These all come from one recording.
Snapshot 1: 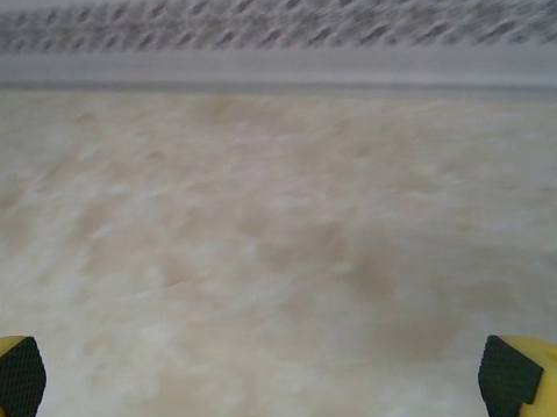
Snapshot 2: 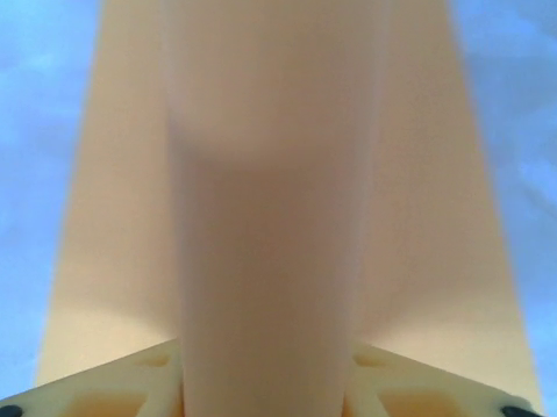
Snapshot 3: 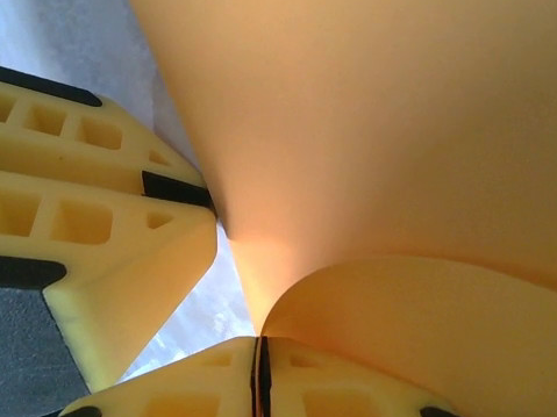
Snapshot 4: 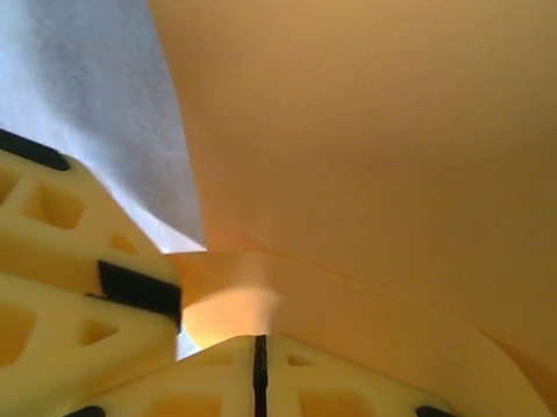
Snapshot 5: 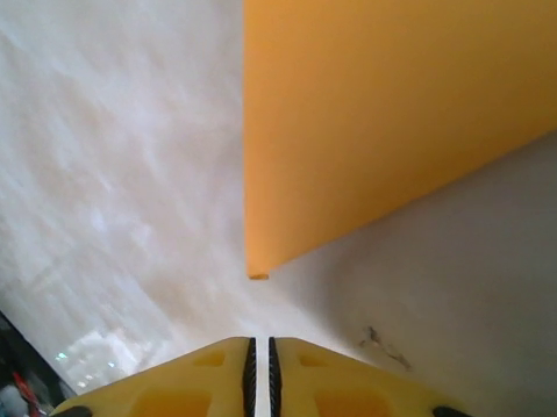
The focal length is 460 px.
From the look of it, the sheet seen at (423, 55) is 0.06 m from the camera.
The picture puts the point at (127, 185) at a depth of 0.13 m.
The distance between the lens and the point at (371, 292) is 0.09 m.
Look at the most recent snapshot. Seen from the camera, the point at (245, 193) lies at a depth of 0.10 m.
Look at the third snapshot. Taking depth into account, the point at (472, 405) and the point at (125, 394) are 0.05 m apart.
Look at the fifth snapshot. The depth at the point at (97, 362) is 0.24 m.
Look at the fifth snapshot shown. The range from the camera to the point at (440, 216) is 0.07 m.
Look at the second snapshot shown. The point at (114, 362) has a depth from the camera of 0.08 m.
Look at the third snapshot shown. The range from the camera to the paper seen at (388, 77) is 0.06 m.
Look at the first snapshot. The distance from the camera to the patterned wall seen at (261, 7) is 0.50 m.
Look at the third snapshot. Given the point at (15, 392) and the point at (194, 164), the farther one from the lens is the point at (194, 164).
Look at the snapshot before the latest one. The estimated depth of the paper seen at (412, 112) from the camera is 0.06 m.
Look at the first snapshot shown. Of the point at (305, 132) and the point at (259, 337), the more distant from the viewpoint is the point at (305, 132).
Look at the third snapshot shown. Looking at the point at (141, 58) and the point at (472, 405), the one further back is the point at (141, 58).
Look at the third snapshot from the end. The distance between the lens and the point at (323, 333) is 0.08 m.
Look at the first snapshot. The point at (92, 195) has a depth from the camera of 0.48 m.
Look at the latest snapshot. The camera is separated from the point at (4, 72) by 0.16 m.
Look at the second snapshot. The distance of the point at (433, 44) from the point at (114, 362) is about 0.09 m.
